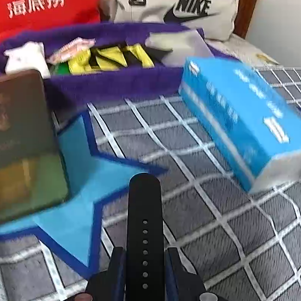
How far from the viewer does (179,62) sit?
0.308 metres

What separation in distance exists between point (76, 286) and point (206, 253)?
0.313ft

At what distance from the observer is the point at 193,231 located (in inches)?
6.53

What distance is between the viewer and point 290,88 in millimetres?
378

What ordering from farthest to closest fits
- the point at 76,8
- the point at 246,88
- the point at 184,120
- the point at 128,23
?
the point at 128,23, the point at 76,8, the point at 184,120, the point at 246,88

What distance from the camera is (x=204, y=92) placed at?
0.238 m

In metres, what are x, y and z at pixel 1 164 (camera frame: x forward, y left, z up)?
(0.117, 0.086, -0.004)

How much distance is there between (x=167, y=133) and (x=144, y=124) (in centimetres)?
2.6

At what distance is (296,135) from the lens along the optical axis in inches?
7.20

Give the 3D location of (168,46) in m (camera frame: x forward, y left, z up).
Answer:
(0.333, -0.027, 0.161)

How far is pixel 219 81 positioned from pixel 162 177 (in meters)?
0.114

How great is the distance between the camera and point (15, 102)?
0.506ft

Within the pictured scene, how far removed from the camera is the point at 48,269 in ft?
0.433

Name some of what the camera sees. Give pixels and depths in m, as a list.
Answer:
- checked blanket (243,254): 0.157 m
- black watch strap (143,235): 0.123 m
- blue star (97,179): 0.191 m

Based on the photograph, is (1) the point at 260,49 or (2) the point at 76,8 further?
(1) the point at 260,49

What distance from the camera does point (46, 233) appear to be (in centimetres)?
15.2

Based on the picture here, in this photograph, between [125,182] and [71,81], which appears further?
[71,81]

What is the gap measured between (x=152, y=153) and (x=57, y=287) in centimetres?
13.9
